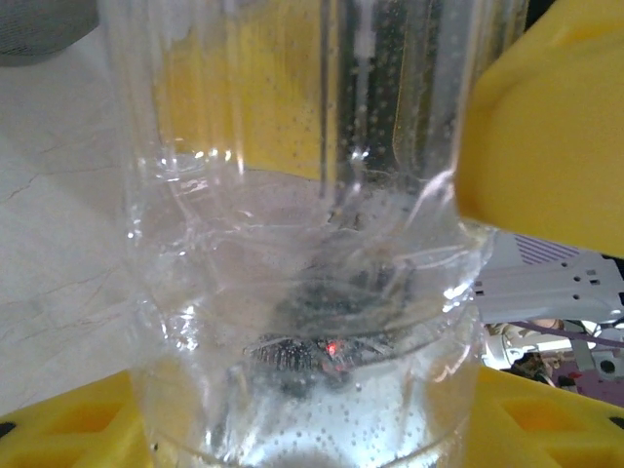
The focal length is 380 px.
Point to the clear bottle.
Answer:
(302, 292)

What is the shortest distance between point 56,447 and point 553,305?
16.58 inches

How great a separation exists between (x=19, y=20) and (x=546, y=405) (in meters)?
0.320

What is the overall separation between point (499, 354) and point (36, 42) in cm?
143.2

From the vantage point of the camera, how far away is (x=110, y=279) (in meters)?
0.294

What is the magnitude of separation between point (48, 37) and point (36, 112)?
0.178 ft

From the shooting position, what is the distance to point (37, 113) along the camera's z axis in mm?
281

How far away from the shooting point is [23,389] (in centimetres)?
22.8

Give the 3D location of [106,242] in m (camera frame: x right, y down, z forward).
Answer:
(-0.157, 0.006, 0.299)

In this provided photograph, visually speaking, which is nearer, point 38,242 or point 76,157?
point 38,242

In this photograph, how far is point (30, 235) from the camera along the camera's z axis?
10.03 inches

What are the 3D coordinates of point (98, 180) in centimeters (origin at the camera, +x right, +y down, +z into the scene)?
(-16.8, -4.4, 30.9)

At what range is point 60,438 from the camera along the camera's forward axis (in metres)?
0.059

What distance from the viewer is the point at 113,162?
325 millimetres

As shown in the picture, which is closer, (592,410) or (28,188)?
(592,410)

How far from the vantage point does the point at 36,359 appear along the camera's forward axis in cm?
23.8

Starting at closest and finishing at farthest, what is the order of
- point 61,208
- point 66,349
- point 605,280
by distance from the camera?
point 66,349 < point 61,208 < point 605,280

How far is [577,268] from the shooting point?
1.240 feet
